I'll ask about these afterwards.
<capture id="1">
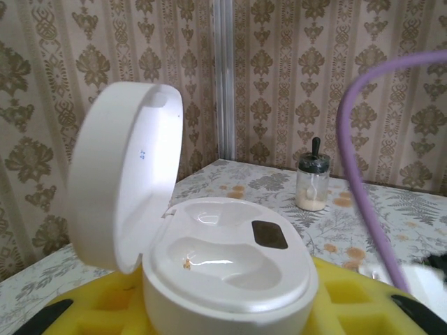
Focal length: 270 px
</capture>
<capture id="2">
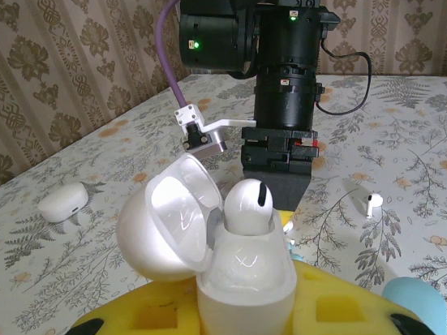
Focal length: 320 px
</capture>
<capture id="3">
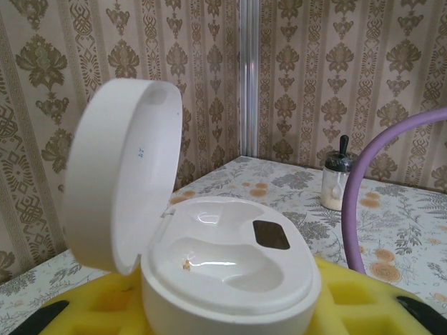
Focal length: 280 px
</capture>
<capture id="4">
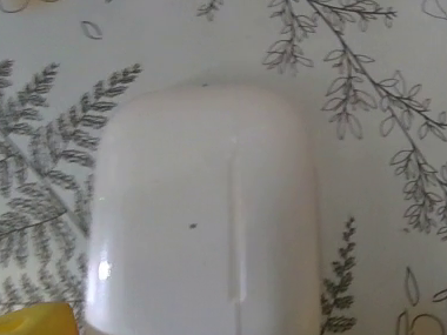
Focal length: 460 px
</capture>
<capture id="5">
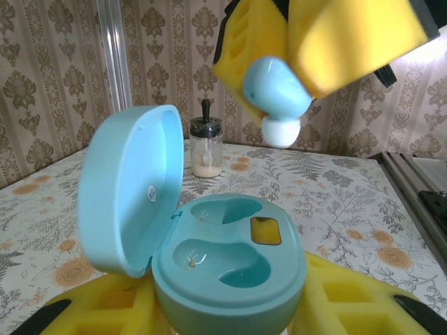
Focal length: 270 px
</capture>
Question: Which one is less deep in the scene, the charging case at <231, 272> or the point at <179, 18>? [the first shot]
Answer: charging case at <231, 272>

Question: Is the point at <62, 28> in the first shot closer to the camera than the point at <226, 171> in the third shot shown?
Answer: yes

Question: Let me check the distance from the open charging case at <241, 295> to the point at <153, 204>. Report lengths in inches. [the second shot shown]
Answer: 1

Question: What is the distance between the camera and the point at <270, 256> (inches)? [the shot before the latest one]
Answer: 4

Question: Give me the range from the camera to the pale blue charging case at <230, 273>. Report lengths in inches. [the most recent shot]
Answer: 3

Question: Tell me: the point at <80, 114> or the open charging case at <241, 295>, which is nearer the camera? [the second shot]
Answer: open charging case at <241, 295>

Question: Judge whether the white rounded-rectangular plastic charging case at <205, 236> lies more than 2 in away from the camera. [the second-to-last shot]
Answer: yes

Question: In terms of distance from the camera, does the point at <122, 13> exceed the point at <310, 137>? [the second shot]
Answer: yes

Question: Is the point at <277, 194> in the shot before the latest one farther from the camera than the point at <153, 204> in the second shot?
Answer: yes

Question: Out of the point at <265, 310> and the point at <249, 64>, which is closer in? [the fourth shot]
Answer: point at <265, 310>

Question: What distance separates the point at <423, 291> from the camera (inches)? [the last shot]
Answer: 12

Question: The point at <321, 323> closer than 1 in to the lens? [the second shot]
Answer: no

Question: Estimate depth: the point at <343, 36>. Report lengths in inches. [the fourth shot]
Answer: 4

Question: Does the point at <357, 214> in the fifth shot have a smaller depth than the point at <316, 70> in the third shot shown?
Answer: yes

